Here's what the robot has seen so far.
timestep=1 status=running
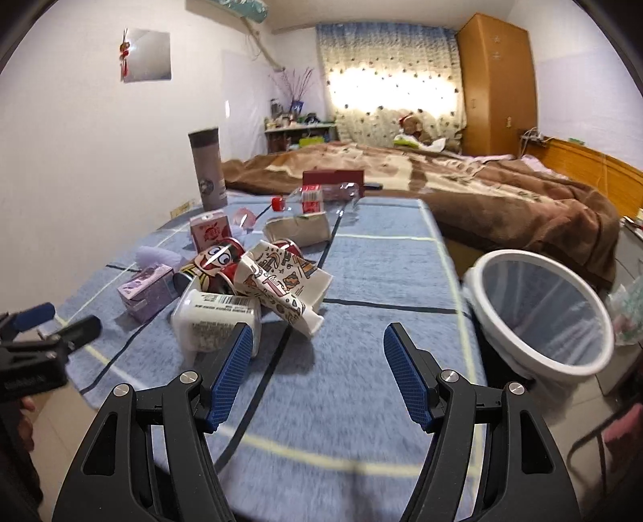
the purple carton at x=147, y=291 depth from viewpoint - 228 mm
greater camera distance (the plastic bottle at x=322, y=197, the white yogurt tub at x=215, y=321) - The plastic bottle
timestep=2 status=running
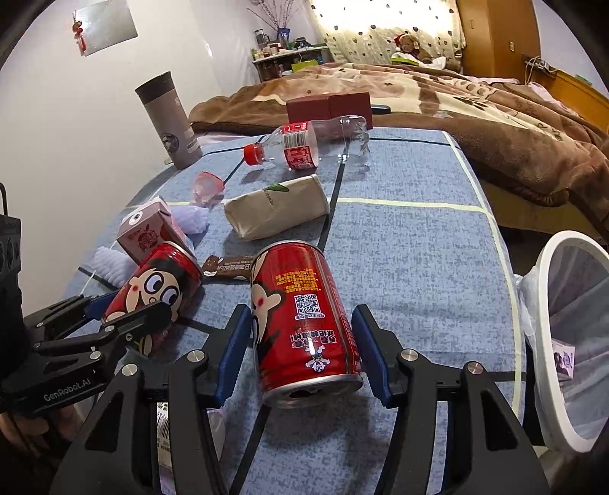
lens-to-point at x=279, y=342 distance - 94 mm
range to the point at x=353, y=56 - 1692 mm
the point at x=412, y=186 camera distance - 218 mm
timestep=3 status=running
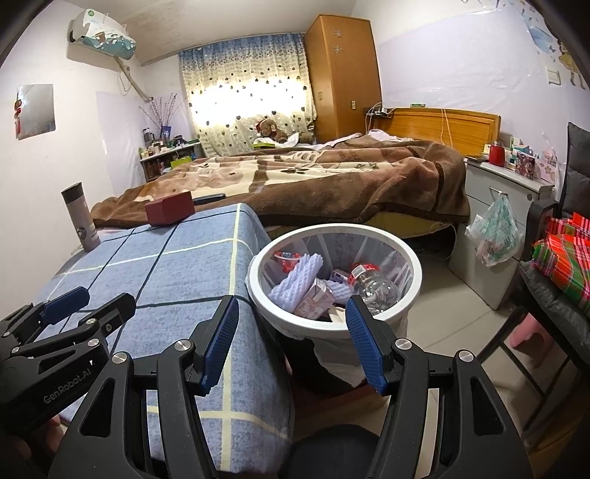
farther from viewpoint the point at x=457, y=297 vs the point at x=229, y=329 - The point at x=457, y=297
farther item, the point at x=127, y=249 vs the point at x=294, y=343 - The point at x=127, y=249
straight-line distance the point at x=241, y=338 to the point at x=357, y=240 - 263 mm
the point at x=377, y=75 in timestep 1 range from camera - 2001 mm
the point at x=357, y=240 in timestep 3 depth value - 391 mm
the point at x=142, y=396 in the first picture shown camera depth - 63 mm
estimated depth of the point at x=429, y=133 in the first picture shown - 2158 mm
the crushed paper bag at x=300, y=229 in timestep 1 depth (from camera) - 329 mm
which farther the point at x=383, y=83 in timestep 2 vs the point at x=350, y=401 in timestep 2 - The point at x=383, y=83 in timestep 2
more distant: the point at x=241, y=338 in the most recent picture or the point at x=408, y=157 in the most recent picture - The point at x=408, y=157 in the most recent picture
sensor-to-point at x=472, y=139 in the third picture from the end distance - 1822 mm
